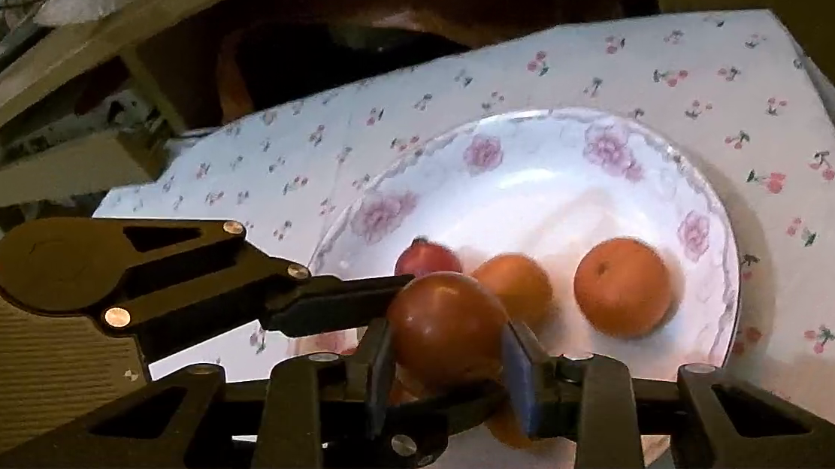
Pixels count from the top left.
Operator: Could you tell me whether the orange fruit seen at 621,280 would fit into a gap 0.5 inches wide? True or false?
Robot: false
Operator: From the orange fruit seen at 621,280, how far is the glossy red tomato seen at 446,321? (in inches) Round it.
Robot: 3 inches
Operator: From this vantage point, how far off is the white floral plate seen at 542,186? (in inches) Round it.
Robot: 10 inches
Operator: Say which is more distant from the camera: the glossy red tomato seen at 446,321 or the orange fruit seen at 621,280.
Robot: the orange fruit
